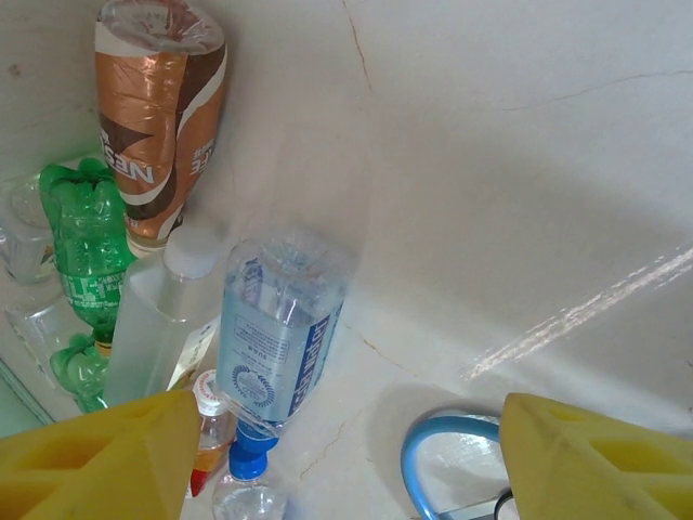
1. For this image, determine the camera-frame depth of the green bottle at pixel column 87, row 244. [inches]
Approximately 11.4 in.
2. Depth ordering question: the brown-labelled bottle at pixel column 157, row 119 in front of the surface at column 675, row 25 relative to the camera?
no
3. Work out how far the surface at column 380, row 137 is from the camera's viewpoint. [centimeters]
About 20.3 cm.
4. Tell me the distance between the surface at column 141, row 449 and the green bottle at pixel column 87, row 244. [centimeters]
Approximately 26.4 cm.
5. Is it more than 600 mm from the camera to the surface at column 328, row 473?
no
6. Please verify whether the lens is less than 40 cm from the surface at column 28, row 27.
yes
